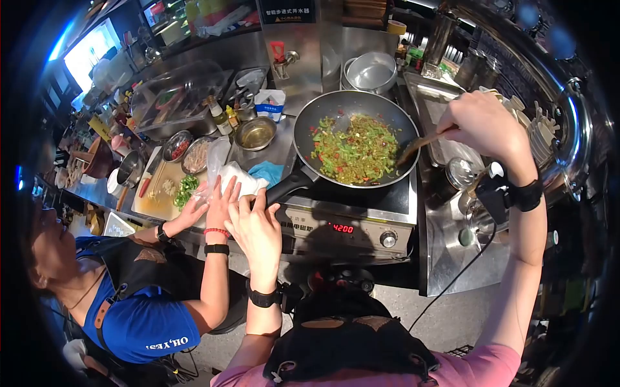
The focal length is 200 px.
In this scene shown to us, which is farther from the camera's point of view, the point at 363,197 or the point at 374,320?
the point at 363,197

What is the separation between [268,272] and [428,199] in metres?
0.442

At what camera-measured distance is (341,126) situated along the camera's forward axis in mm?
530

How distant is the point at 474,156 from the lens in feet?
1.591

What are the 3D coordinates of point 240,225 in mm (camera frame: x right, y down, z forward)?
(-121, 45, 292)

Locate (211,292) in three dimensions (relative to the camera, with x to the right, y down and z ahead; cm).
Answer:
(-23.7, 21.6, 35.8)

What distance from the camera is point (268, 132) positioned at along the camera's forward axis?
2.283 feet

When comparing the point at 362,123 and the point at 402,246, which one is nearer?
the point at 402,246

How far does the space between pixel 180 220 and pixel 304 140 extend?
0.428 meters

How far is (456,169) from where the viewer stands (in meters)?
0.393

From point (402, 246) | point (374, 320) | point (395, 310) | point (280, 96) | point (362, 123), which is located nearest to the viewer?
point (374, 320)

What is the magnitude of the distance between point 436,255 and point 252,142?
0.716m

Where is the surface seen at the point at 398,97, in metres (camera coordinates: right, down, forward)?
(0.326, -0.397, 0.670)

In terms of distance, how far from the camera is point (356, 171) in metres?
0.464

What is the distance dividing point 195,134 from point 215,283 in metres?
0.689

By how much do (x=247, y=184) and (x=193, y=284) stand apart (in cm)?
32.8

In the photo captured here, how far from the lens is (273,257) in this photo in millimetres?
289

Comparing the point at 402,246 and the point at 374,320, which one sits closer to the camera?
the point at 374,320

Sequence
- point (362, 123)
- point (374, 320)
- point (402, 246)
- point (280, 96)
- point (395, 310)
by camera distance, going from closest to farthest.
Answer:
1. point (374, 320)
2. point (402, 246)
3. point (362, 123)
4. point (280, 96)
5. point (395, 310)

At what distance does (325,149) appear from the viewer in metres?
0.493

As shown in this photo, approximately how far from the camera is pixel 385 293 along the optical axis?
4.043ft

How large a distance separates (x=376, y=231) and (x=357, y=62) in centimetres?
68.4

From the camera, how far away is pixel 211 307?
1.094 ft
